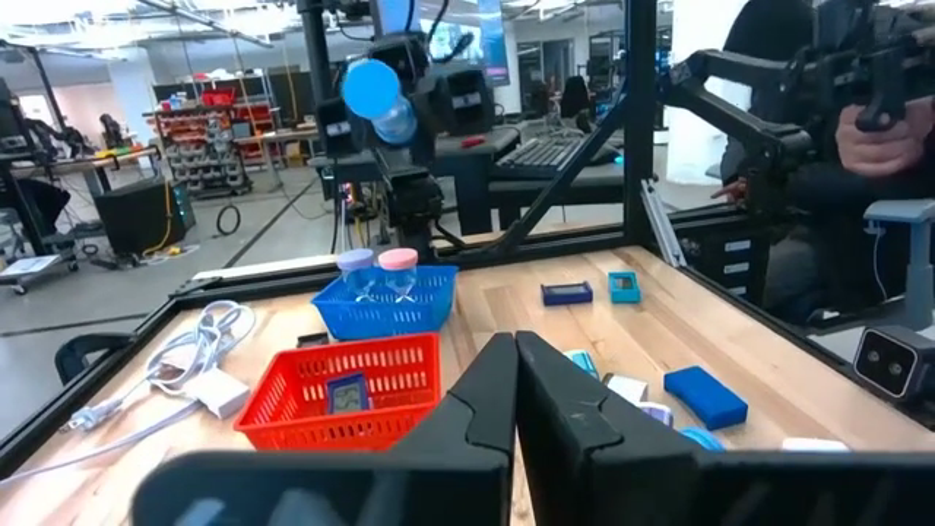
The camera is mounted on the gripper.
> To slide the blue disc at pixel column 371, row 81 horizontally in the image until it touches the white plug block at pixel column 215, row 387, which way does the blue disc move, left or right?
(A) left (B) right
A
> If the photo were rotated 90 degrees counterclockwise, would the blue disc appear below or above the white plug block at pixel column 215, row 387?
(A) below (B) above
B
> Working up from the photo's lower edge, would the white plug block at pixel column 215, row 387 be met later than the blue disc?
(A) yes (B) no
B
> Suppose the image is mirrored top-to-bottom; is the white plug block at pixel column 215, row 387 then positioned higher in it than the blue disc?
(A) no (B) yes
B
